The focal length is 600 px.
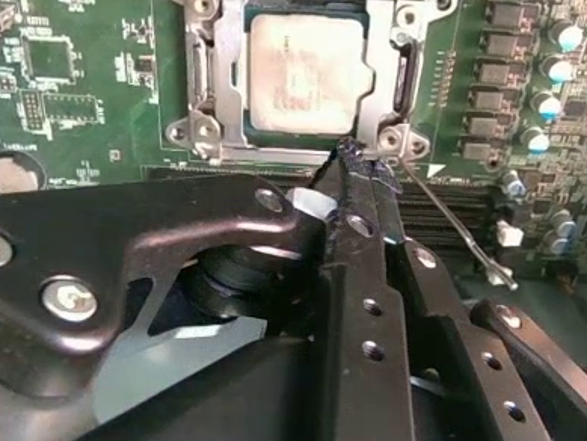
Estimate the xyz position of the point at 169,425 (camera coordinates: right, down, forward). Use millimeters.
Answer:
(-14, 22, 66)

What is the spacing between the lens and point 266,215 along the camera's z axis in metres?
0.107

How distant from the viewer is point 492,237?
246 millimetres

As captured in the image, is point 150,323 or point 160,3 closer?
point 150,323

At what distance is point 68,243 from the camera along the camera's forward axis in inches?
3.07

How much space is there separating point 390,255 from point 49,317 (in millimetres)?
75

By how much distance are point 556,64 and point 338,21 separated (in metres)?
0.079

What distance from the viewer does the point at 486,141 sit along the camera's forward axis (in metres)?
0.228

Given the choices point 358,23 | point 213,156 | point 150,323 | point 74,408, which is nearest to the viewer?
point 74,408

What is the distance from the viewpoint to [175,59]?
0.218 m

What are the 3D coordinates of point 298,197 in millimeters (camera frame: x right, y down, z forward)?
(1, -5, 126)

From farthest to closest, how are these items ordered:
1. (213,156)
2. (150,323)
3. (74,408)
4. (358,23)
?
(213,156)
(358,23)
(150,323)
(74,408)

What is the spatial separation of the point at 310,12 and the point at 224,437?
0.166 meters

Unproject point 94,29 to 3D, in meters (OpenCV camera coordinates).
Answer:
(-0.070, -0.068, 0.213)

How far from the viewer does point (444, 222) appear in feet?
0.828

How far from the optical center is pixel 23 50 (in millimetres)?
218

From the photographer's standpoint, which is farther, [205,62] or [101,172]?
[101,172]

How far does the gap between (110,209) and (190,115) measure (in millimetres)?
141

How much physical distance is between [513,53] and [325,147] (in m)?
0.077

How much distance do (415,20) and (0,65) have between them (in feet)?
0.493

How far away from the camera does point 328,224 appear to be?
121mm

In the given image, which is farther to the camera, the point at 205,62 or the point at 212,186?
the point at 205,62

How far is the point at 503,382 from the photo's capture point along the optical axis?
0.087 metres
